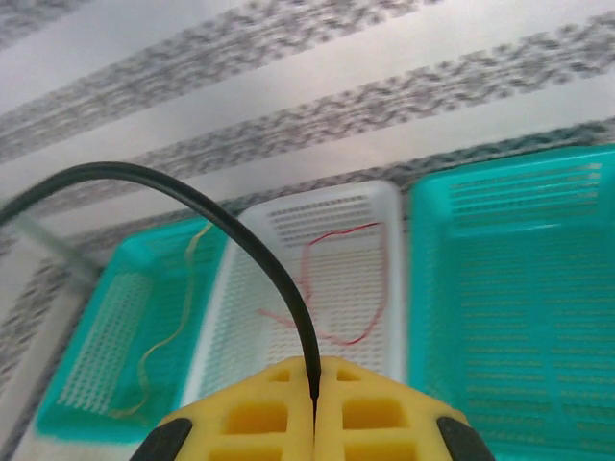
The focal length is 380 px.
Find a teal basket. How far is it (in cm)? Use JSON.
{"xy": [135, 307], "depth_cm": 70.6}
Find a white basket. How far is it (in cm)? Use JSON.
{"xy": [242, 341], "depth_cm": 54.5}
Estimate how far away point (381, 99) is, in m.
0.474
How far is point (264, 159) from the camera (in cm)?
58.1
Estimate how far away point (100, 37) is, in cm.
45.5
